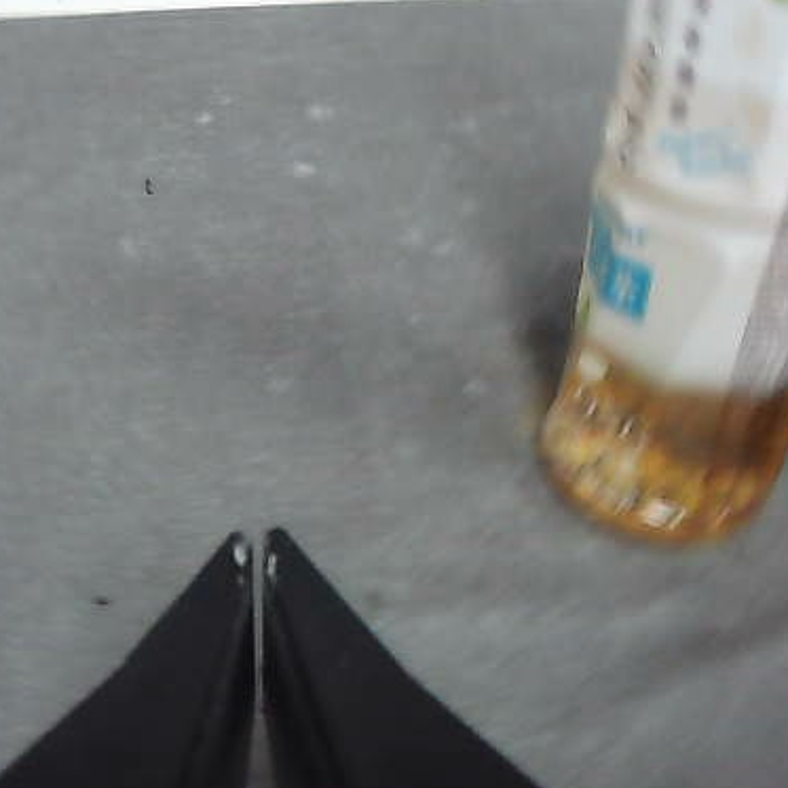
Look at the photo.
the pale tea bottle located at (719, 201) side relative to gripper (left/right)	right
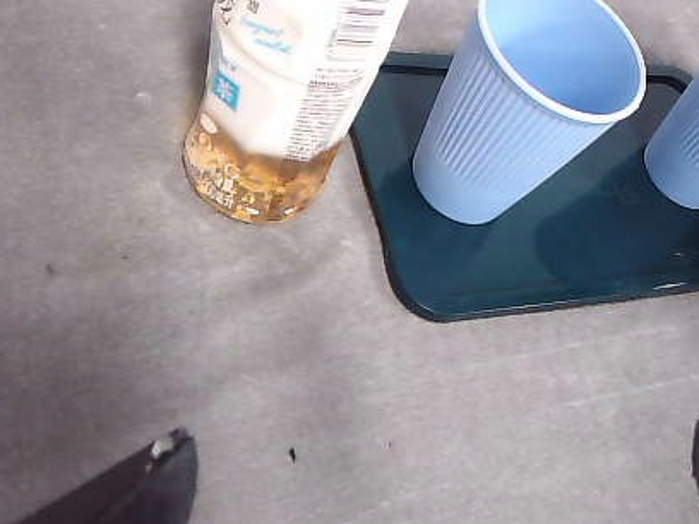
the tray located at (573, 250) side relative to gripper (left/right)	right
